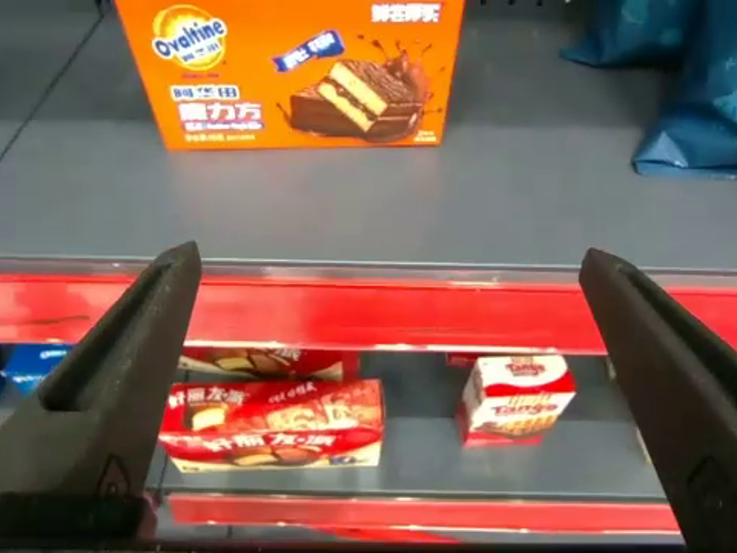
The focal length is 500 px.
### 15 cm: is pixel (513, 211) farther than that from the camera? Yes or no?
yes

### the depth at pixel (538, 109) in centimeters? A rough figure will do.
36 cm

### Along the viewing direction, how far away is pixel (436, 243) in centimeters? A rough figure will do.
27 cm

### Find the distance between pixel (436, 243) and pixel (528, 524). Measure in centimeters. A rough figure will do.
51 cm

### What's the depth of pixel (419, 209) in this frame in centimeters? A rough figure will do.
29 cm

### What depth does the camera see pixel (528, 524) at in centimeters? A rough figure will do.
62 cm

### what's the real distance pixel (83, 221) to pixel (513, 211)
Measure in centimeters. A rough figure will do.
24 cm

### Relative to the camera, is pixel (83, 221) farther off than pixel (344, 155)? Yes or no?
no

